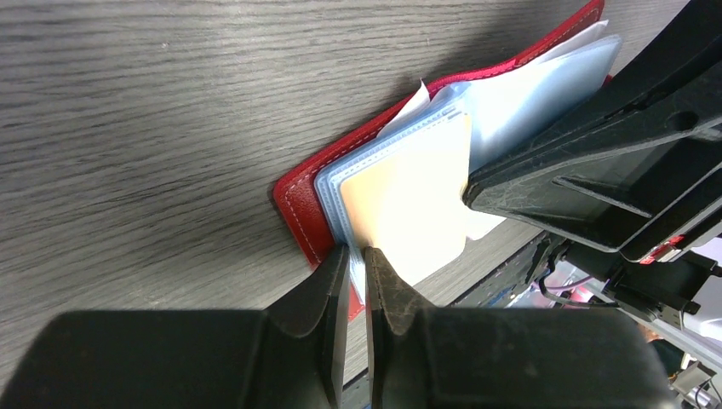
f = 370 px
How far does the camera sit from the card at (409, 200) (cm)? Just the number.
14.7

Sideways distance, fingertips to the card at (409, 200) (cm)?
right: 2.2

